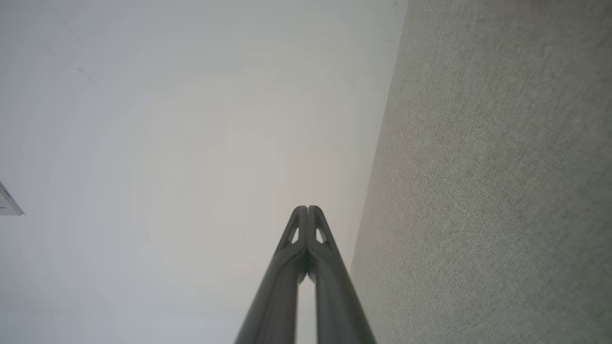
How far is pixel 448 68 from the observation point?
7.88 inches

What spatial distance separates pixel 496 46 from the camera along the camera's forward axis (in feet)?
0.492

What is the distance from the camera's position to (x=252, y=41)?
477mm

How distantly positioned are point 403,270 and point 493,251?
138 millimetres

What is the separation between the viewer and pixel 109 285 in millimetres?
706

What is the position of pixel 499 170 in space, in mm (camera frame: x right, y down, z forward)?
(122, 0, 146)

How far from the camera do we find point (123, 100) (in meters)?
0.500

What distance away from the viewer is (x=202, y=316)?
80.2 cm

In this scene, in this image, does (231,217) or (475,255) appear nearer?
(475,255)

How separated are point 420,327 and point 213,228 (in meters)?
0.555

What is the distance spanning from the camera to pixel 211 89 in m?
0.502

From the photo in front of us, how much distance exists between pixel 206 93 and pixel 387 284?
493mm

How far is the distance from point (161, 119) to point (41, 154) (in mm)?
304

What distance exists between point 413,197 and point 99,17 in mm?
624

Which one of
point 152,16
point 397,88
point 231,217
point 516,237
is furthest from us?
point 231,217

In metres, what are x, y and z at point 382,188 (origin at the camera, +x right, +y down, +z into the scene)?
(0.115, 0.028, 0.353)

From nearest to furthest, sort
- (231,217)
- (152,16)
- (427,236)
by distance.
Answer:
(427,236)
(152,16)
(231,217)

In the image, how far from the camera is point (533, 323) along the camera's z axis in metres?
0.125

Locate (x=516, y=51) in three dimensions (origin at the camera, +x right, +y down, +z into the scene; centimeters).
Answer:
(12.5, -7.1, 13.5)

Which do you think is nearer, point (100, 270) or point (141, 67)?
point (141, 67)

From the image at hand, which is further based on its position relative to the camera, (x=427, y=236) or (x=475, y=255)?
(x=427, y=236)

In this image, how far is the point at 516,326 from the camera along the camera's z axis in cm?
13.5

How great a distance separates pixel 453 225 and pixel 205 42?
519mm
